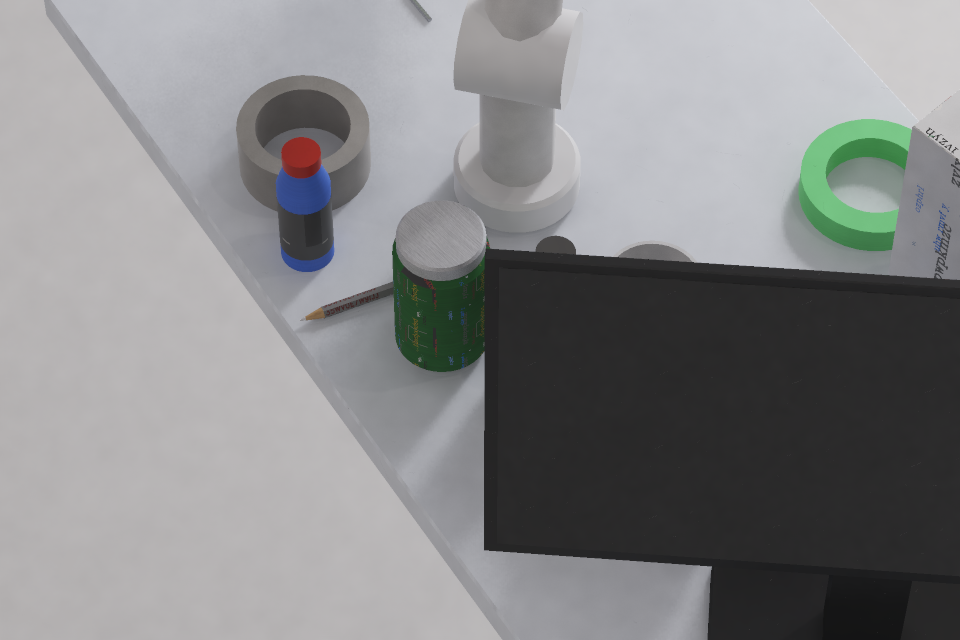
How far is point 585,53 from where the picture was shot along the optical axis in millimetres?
2724

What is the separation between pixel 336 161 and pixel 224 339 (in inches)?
44.95

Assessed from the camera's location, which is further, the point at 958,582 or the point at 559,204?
the point at 559,204

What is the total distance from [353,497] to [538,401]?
1.454 m

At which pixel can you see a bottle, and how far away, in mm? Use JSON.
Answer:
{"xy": [304, 207], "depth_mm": 2524}

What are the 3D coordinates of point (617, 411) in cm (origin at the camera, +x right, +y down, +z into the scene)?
(9.0, 6.0, 215.2)

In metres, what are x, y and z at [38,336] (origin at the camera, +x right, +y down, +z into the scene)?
(-0.496, 0.019, 3.715)

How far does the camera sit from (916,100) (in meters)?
3.921

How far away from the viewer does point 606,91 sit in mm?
2699

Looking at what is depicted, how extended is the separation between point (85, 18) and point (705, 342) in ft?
2.805

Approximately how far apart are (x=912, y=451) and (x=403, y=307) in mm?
477

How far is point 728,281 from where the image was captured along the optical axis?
2.031 m

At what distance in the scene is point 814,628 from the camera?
2.386 meters

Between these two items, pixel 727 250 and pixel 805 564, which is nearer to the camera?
pixel 805 564

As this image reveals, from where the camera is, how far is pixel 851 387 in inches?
83.04

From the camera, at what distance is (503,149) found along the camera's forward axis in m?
2.562

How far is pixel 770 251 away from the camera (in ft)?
8.536

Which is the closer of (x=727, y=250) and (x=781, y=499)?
(x=781, y=499)
